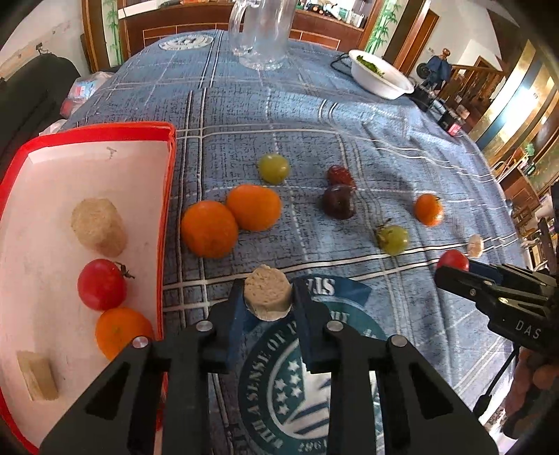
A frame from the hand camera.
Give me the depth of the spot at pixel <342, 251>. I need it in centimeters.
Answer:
16.0 cm
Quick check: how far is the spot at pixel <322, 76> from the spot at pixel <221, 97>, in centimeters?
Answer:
23.4 cm
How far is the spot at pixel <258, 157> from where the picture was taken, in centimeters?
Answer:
18.9 cm
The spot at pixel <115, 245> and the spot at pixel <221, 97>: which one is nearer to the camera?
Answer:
the spot at pixel <115, 245>
